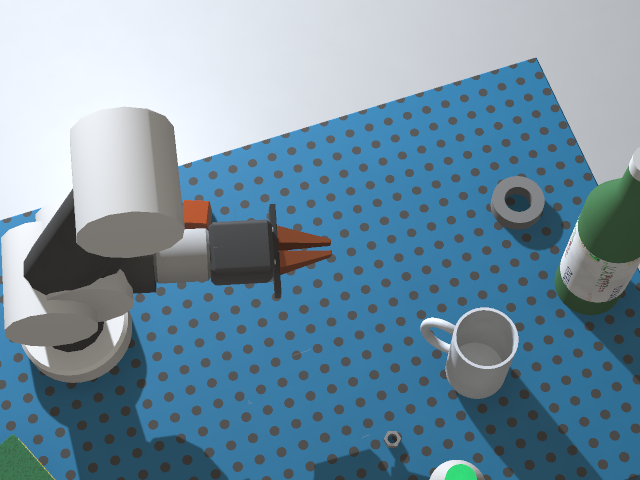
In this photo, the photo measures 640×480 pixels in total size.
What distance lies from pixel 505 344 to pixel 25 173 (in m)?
1.323

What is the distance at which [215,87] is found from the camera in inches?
93.64

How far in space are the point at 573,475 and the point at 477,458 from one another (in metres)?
0.102

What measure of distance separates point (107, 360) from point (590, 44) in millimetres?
1457

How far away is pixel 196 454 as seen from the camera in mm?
1272

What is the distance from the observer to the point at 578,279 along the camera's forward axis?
1.259m

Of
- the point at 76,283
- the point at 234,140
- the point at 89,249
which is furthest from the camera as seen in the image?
the point at 234,140

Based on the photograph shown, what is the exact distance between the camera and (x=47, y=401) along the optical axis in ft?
4.264

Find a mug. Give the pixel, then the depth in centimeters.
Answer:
(480,346), 131.0 centimeters

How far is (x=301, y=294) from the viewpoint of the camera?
1.344 m

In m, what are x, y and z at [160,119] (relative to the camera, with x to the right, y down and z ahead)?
(-0.138, -0.104, 1.023)

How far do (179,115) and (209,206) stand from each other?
102.4cm

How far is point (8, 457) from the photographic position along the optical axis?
1.237 meters

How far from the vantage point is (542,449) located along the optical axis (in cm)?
126.6

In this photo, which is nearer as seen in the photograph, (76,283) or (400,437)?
(76,283)

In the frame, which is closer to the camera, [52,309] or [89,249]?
[89,249]

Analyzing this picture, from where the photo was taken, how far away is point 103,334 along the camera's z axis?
4.241 feet

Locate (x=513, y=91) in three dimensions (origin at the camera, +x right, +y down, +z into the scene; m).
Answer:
(0.236, -0.181, 1.444)
